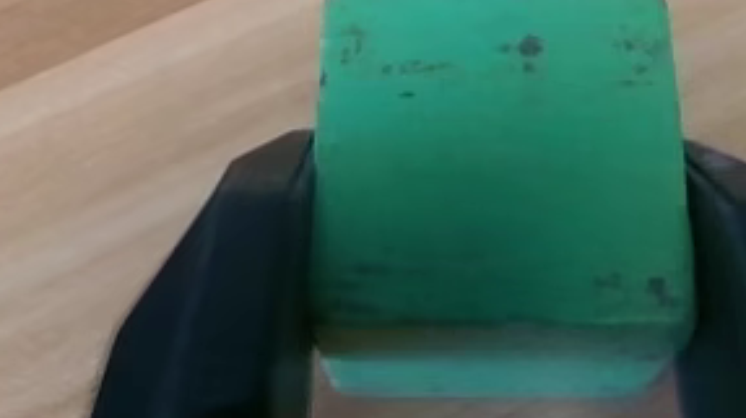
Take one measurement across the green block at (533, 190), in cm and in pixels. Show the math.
Actual size ≈ 3.8 cm
Edge pixels: (315, 190), (684, 190)
Size in pixels = 684 - 315 = 369 px
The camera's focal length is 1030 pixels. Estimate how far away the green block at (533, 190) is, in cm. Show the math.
Depth = focal length * actual size / size in pixels = 1030 * 3.8 / 369 = 10.6 cm
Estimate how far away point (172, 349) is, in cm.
8.1
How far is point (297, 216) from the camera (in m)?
0.099
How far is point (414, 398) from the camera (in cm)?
13.4
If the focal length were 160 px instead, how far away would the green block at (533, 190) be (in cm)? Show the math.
Depth = focal length * actual size / size in pixels = 160 * 3.8 / 369 = 1.6 cm
